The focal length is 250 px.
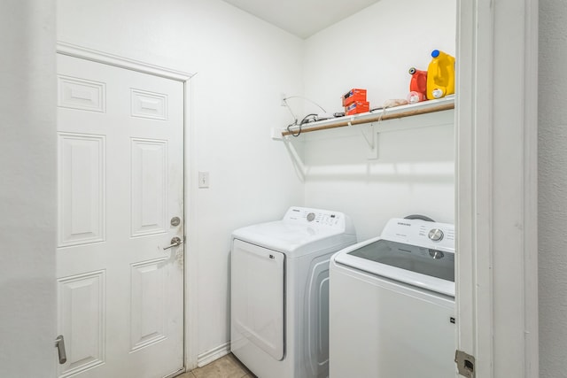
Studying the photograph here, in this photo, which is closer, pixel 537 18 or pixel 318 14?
pixel 537 18

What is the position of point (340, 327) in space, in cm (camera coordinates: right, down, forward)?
(30, 74, 136)

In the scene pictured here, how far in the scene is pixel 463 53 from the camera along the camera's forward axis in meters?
0.54

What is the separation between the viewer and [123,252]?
162cm

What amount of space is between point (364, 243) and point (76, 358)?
1821 millimetres

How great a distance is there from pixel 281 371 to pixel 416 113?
1.84m

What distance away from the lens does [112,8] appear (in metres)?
1.53

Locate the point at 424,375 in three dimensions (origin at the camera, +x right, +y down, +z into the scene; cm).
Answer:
(59, 78, 106)

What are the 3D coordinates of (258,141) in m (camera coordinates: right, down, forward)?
(-0.23, -0.43, 2.27)

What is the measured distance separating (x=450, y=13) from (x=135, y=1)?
2.03 meters

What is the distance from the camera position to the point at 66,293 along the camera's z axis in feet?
4.71

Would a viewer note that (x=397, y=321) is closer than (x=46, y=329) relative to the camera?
No

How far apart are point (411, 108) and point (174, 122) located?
160 cm

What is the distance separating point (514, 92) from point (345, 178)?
182cm

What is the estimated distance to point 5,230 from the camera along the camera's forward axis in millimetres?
355

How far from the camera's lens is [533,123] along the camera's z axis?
476mm

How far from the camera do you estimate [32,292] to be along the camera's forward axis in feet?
1.23

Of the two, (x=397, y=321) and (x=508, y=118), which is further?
(x=397, y=321)

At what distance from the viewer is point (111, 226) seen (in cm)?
158

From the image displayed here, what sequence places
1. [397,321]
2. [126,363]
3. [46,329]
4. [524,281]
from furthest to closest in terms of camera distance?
[126,363] → [397,321] → [524,281] → [46,329]

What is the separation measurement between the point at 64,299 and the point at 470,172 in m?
1.97

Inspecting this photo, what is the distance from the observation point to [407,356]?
1104 mm

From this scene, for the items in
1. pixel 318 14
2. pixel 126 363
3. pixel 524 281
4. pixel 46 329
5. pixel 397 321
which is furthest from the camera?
pixel 318 14
